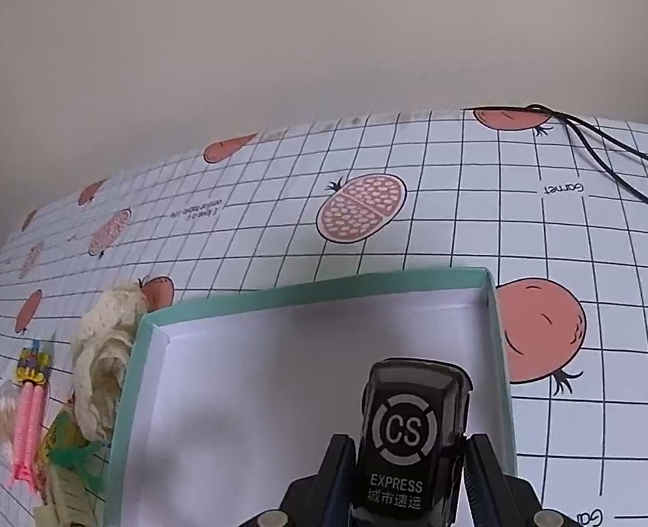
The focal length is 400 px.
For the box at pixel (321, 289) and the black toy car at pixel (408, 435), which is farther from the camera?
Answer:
the box
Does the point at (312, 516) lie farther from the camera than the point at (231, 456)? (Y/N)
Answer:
N
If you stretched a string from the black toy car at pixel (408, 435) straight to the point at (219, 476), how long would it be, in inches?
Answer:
5.9 inches
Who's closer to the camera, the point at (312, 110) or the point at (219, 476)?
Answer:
the point at (219, 476)
